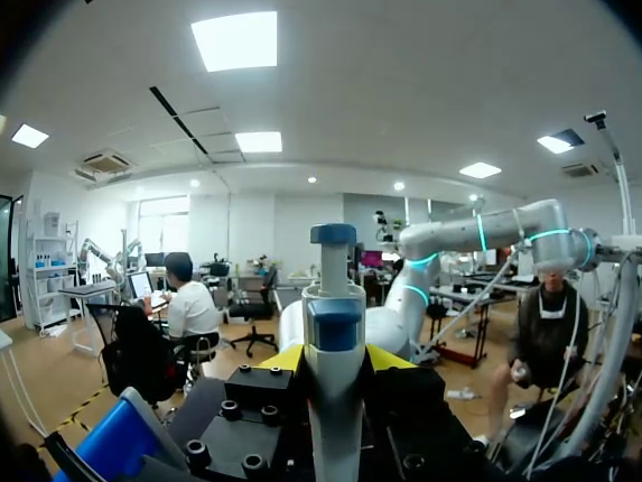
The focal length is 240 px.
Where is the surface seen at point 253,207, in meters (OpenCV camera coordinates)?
(-1.499, -0.747, 5.146)

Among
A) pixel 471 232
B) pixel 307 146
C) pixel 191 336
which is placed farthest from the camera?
pixel 307 146

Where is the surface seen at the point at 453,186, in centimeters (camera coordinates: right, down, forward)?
(279.7, -120.8, 444.0)

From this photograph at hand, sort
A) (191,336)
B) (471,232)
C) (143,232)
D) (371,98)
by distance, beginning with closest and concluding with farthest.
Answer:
(471,232)
(191,336)
(371,98)
(143,232)

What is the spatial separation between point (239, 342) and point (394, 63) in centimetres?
345.0

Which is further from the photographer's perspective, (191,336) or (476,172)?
(476,172)

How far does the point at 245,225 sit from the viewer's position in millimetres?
5091

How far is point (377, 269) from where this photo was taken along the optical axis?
5166 millimetres

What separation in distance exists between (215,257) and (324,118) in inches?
127.82

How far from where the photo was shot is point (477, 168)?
343.5cm

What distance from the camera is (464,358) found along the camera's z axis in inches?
75.28

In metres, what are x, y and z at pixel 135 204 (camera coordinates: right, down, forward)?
(-4.910, -1.053, 4.817)

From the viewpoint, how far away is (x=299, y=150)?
338.6 cm

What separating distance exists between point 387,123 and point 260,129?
1520 mm

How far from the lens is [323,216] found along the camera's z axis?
532.7cm

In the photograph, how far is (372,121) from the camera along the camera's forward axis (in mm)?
2488

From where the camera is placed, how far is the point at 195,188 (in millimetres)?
4516

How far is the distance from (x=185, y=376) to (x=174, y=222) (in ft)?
16.291

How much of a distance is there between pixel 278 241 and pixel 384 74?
4.090 metres

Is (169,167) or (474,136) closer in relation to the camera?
(474,136)

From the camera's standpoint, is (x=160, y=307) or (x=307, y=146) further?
(x=307, y=146)

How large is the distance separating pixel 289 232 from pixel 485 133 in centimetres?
420.3

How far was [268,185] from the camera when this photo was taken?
4813mm
